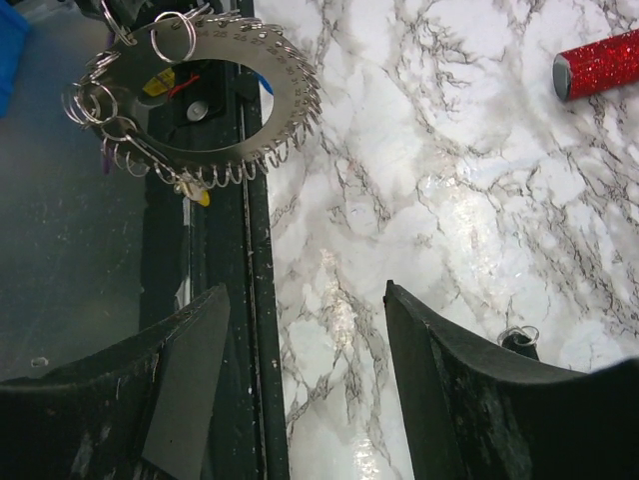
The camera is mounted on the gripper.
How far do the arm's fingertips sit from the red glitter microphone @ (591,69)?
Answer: My estimate: 30.9 cm.
